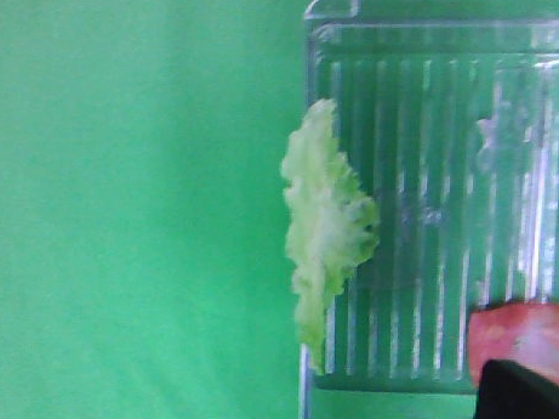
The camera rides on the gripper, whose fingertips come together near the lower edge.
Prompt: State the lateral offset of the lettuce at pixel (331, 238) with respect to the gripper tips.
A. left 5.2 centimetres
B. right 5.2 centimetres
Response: B

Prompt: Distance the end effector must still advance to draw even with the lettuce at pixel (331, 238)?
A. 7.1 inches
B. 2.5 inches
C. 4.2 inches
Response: A

